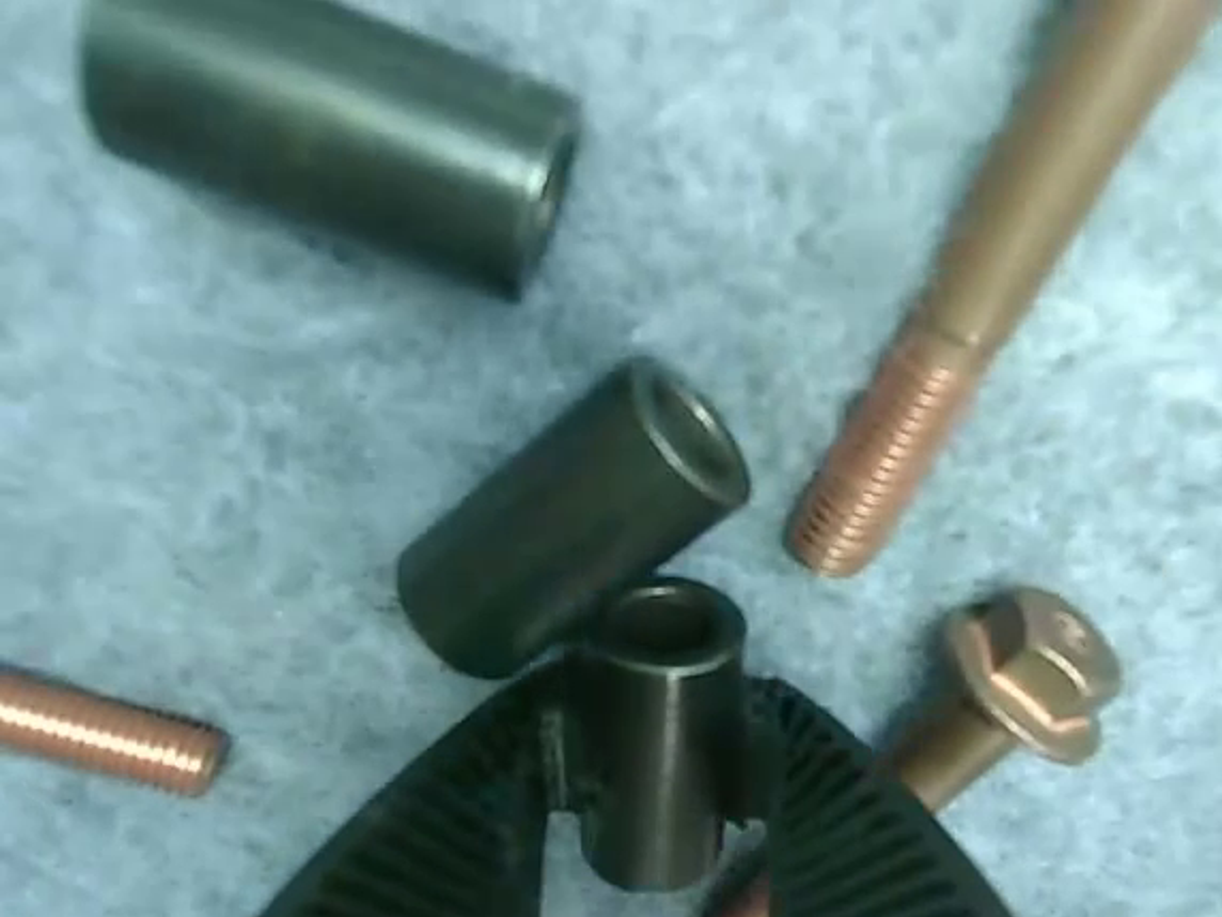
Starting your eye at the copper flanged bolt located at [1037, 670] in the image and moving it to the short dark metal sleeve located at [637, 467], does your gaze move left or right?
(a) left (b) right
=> a
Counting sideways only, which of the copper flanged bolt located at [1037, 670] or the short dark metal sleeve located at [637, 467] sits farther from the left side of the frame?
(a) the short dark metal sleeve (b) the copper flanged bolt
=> b
